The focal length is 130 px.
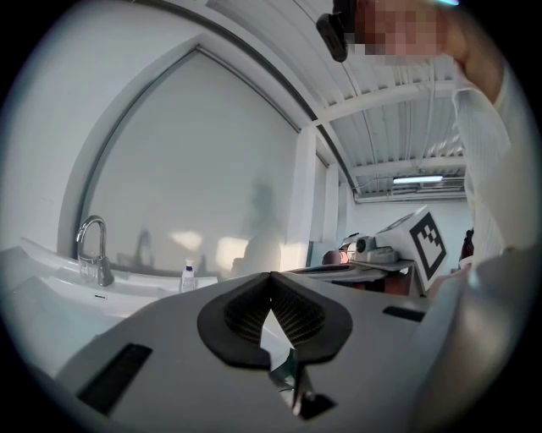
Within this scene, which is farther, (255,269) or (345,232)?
(345,232)

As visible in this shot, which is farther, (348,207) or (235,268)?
(348,207)

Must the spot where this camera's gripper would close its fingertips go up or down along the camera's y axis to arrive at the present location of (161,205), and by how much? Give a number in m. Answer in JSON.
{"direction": "up", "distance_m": 0.095}

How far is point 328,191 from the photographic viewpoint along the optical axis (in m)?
2.06

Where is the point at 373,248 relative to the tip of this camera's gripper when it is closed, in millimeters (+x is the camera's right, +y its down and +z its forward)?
(112, -14, 12)

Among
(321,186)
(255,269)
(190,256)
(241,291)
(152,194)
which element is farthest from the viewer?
(321,186)

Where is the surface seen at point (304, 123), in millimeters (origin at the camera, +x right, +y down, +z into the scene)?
(440, -1157, 1382)

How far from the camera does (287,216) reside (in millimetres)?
1259

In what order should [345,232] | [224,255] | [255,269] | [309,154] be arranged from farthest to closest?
1. [345,232]
2. [309,154]
3. [255,269]
4. [224,255]

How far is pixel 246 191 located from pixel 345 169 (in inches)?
100.22

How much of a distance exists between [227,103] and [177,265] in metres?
1.16

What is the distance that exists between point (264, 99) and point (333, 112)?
849mm

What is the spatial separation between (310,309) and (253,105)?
1399 millimetres

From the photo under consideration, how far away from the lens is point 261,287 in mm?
89

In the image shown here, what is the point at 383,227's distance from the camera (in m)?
2.78

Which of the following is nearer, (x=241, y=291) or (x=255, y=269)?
(x=241, y=291)

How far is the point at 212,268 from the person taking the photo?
70.8cm

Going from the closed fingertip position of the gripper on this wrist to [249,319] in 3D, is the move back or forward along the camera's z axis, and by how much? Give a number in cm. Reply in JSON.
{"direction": "back", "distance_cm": 3.6}

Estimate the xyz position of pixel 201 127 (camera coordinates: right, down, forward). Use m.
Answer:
(-0.426, -0.544, 0.648)

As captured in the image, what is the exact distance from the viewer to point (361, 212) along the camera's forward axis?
128.05 inches

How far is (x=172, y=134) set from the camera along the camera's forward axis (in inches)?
20.93

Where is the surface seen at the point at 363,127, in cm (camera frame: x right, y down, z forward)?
(141.4, -131.4, 143.7)

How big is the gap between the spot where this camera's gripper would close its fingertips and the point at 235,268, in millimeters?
817

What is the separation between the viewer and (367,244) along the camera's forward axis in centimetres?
12.6

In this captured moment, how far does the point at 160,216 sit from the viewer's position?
516 mm

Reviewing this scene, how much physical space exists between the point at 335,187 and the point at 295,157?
104.3cm

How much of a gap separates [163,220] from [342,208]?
2.91 m
